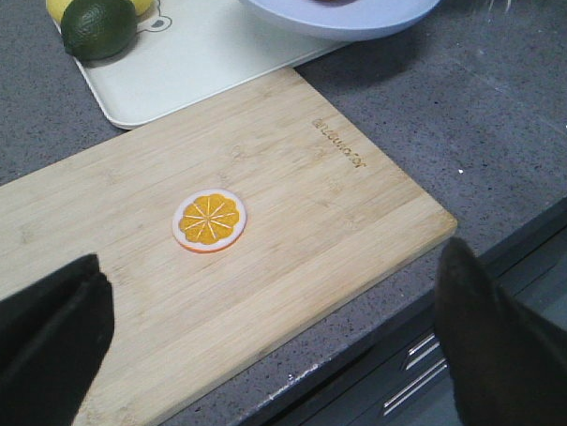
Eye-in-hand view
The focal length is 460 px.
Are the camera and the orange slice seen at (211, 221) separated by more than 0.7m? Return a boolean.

false

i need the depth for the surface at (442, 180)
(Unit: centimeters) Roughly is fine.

38

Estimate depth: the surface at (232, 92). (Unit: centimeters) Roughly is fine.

45

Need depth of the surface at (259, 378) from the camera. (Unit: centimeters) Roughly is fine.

30

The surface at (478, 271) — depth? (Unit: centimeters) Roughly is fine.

9

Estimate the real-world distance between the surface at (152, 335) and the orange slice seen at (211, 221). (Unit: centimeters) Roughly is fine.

9

